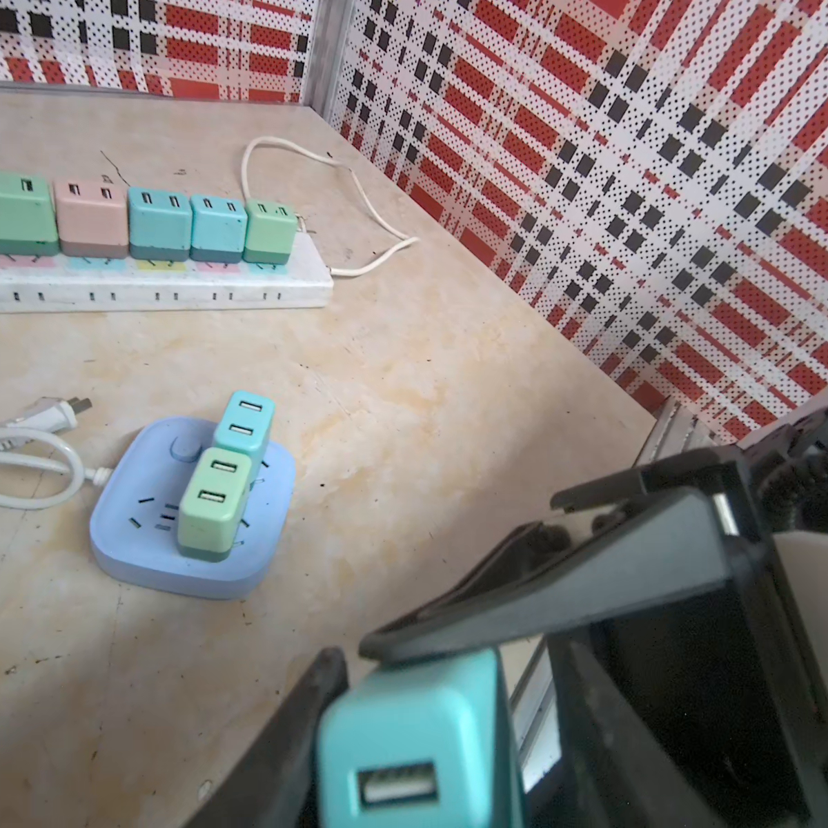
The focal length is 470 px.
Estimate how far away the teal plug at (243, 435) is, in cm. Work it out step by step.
True size ≈ 2.8 cm
Endpoints: (217, 428), (267, 443)
Size in the image = √((267 − 217)² + (443 − 428)²) = 52 px
Distance = focal length × true size / size in the image = 470 × 2.8 / 52 = 25.3 cm
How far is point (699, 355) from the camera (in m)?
0.647
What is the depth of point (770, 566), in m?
0.117
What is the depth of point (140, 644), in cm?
24.8
